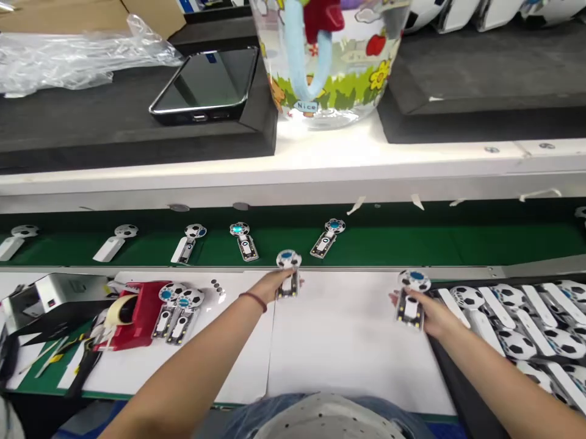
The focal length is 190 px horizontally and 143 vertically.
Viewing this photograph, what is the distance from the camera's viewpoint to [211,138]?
123 millimetres

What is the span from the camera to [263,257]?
0.695m

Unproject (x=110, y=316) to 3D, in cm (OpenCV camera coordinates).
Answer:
(-44.3, 31.4, 47.8)

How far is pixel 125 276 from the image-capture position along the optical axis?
65.2 centimetres

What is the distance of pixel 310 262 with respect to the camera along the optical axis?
0.678m

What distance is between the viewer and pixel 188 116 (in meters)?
0.154

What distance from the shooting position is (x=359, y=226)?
623 millimetres

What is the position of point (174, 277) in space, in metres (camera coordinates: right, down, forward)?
(-0.373, 0.245, 0.614)

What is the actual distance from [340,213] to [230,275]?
1.444 feet

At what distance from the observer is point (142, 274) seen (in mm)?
644

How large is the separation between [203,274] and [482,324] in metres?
0.743

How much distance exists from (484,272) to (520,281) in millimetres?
79

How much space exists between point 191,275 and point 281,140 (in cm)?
64.3

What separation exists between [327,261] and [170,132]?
59.2 centimetres

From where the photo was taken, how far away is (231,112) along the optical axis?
0.149 m

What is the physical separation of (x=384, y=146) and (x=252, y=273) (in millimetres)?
582

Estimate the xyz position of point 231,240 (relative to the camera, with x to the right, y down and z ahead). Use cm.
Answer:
(-22.0, 10.4, 70.1)

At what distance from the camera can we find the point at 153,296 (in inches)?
21.16
